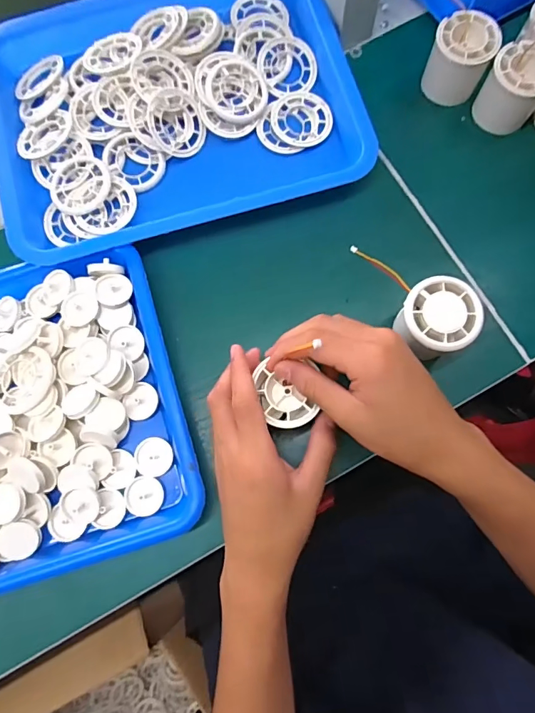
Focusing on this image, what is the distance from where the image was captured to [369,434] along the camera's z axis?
288mm

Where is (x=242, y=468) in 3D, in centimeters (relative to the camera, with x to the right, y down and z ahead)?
(-1.7, 7.7, 30.4)

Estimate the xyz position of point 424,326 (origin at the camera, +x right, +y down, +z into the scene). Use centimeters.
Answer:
(11.8, -2.2, 32.7)

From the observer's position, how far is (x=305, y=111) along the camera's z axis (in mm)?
418

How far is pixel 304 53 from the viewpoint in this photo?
16.79 inches

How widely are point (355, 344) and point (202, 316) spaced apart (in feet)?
0.674

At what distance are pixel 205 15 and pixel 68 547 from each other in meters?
0.497

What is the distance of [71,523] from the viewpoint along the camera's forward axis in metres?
0.354

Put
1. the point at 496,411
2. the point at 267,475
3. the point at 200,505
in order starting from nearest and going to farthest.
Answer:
the point at 267,475 → the point at 200,505 → the point at 496,411

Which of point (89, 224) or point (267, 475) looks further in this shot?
point (89, 224)

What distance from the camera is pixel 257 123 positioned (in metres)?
0.415

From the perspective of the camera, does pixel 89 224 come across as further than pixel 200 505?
Yes

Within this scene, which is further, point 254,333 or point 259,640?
point 254,333

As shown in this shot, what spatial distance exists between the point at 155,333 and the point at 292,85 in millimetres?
278

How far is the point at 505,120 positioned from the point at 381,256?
0.169 m

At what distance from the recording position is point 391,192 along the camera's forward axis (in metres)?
0.413

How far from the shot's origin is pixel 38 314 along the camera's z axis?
38.2cm

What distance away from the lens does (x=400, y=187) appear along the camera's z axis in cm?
41.0

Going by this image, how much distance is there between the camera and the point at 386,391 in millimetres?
273

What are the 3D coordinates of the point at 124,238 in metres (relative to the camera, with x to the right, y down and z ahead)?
(-0.123, -0.102, 0.381)

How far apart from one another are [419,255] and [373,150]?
10.3 centimetres

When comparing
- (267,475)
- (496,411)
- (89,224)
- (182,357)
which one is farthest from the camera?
(496,411)

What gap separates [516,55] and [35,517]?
551 millimetres
